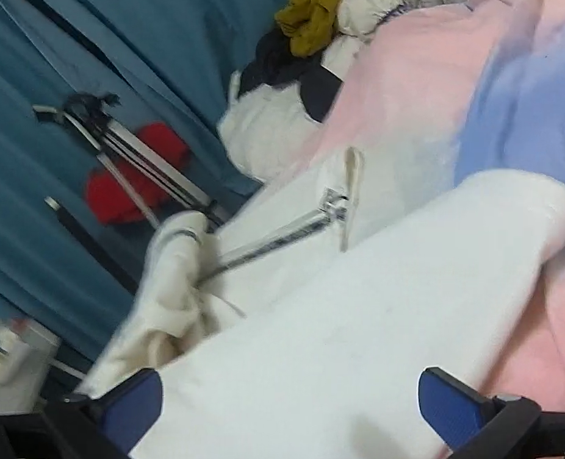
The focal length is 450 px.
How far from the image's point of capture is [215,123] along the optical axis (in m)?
1.603

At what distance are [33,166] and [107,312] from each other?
727 millimetres

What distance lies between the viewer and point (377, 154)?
42.8 cm

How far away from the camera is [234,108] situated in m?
1.440

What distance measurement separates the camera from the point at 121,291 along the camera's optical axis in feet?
6.190

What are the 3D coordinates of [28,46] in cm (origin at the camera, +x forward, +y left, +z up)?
(145.8, 96.7, 72.5)

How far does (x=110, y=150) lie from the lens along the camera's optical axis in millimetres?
1476

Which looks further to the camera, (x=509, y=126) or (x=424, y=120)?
(x=424, y=120)

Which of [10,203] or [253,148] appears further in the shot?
[10,203]

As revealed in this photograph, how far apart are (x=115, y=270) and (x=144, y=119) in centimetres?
57.0

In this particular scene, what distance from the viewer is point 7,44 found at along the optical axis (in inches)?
56.70

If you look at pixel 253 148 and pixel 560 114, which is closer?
pixel 560 114

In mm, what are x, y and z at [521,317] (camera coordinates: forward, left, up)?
(200, -118, -41)

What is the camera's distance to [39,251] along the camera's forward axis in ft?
5.854

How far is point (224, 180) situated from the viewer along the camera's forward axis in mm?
1666

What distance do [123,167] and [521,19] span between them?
4.614 feet

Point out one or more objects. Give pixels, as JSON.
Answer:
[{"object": "jacket", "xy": [345, 328]}]

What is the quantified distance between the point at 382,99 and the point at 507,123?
0.625ft
